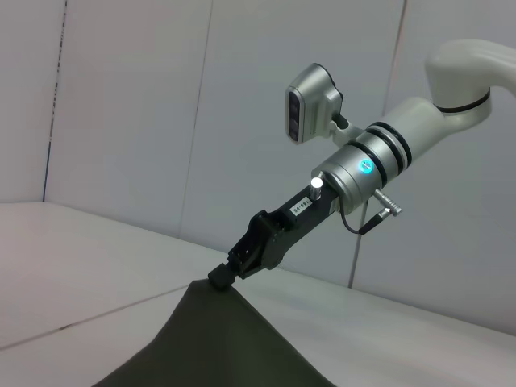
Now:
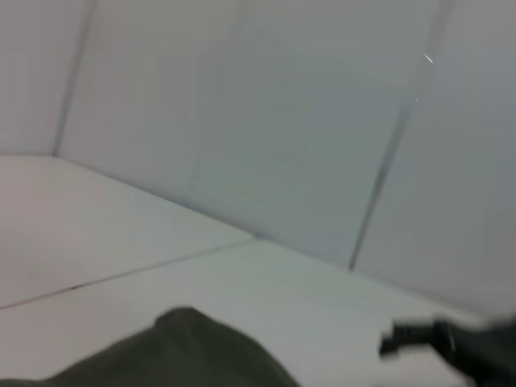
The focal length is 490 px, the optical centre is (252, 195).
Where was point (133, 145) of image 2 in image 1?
[121, 182]
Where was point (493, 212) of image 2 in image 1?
[486, 214]
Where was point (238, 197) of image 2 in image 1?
[230, 224]
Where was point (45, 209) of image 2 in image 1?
[33, 252]
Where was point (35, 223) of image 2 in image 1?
[22, 267]
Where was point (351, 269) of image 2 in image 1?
[350, 286]
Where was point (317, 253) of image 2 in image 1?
[314, 273]
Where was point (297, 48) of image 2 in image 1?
[275, 71]
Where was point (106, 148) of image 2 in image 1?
[94, 187]
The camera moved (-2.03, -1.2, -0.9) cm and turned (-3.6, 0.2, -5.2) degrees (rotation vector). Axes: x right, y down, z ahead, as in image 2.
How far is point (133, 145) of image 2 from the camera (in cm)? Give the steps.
Match in image 1: (121, 182)
Lens distortion: small
Without the rotation = (121, 182) rotated by (3.6, -0.2, 5.2) degrees = (122, 139)
Shift in x = 122 - 133 = -11 px
Pixels from centre = 122 - 252 = -130 px
Depth = (focal length * move right - pixels from centre * move ahead) / shift = (490 * (-2.03) - (-130) * (-0.9)) / (-11) = (-994.7 - 117) / (-11) = -1111.7 / (-11) = 101.1 cm
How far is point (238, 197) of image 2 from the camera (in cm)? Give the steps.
Match in image 1: (230, 224)
Lens distortion: small
Without the rotation = (230, 224) rotated by (3.6, -0.2, 5.2) degrees = (227, 191)
Shift in x = 227 - 238 = -11 px
Pixels from centre = 227 - 252 = -25 px
Depth = (focal length * move right - pixels from centre * move ahead) / shift = (490 * (-2.03) - (-25) * (-0.9)) / (-11) = (-994.7 - 22.5) / (-11) = -1017.2 / (-11) = 92.5 cm
